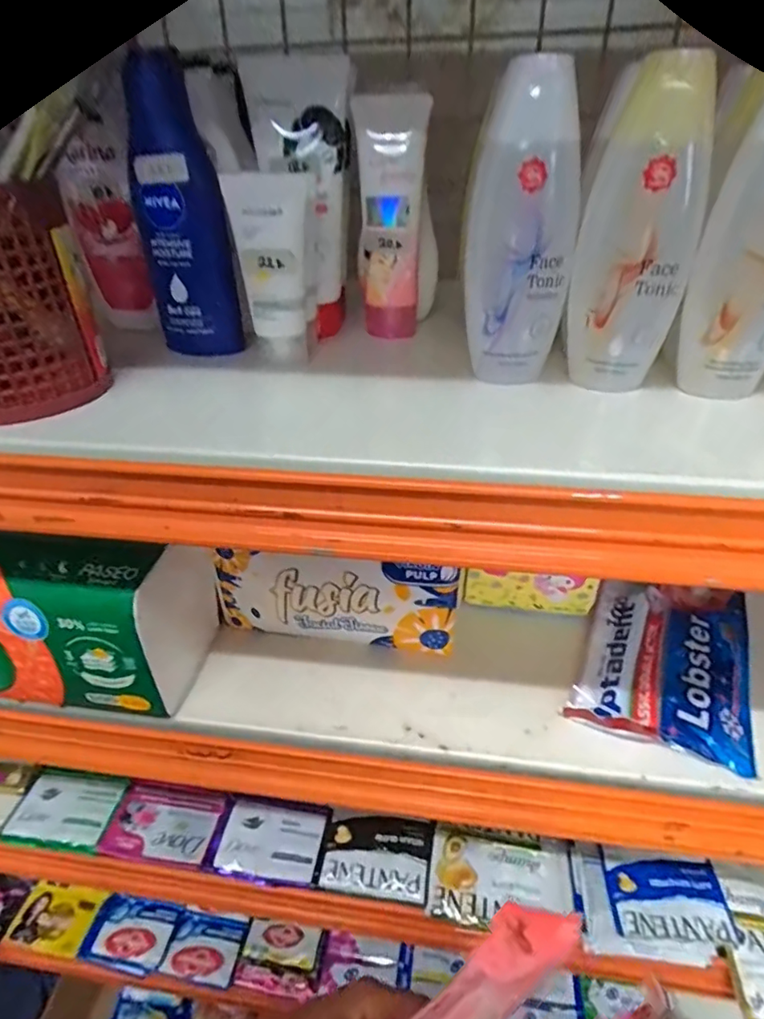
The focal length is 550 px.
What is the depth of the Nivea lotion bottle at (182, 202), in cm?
31.2
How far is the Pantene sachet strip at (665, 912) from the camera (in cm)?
43.2
